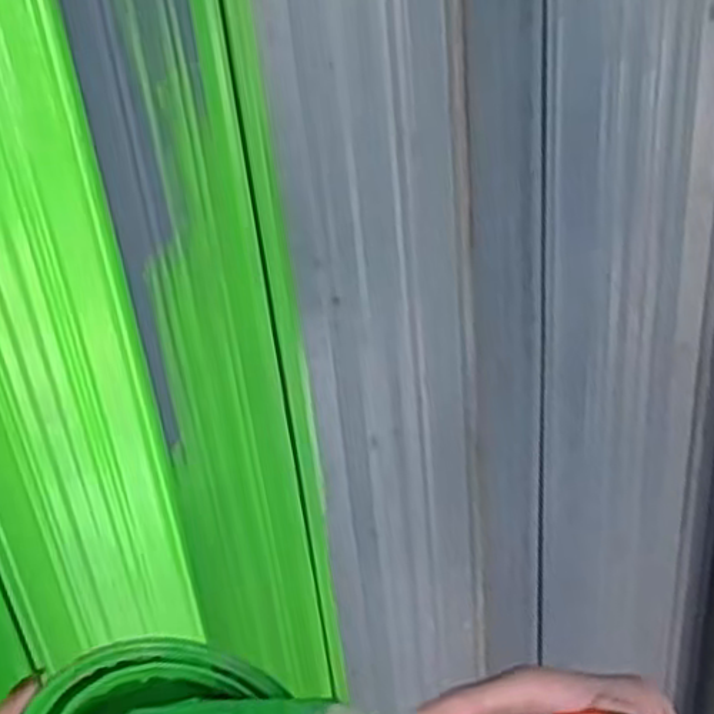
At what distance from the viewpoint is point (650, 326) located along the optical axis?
2.039 ft

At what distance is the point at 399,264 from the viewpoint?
20.11 inches

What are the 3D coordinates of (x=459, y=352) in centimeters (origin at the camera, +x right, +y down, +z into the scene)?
(5.7, -0.3, 53.3)

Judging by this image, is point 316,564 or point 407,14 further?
point 316,564

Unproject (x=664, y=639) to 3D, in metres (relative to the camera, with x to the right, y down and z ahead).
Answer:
(0.245, 0.225, 0.769)

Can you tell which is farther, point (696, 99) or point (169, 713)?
point (696, 99)

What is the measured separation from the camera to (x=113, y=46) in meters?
0.39

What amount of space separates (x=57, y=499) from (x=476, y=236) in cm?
25.8

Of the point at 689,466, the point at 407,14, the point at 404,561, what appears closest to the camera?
the point at 407,14

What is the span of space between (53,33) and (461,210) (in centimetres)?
21.9

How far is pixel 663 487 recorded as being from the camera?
0.70 metres

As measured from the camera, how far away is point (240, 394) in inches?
20.64

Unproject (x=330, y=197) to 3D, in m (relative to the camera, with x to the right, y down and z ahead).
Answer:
(-0.014, -0.082, 0.493)

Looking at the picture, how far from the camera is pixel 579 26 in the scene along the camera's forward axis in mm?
532

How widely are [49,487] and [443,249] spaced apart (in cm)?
23.9

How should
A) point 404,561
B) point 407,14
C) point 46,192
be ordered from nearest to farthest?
1. point 46,192
2. point 407,14
3. point 404,561

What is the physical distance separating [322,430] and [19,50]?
0.28 metres

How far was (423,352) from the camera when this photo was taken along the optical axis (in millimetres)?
537

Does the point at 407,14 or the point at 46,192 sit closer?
the point at 46,192

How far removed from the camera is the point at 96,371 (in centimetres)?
44.3

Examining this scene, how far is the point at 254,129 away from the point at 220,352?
0.12 m

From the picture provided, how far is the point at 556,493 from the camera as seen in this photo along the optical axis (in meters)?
0.70

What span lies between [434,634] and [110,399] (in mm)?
306
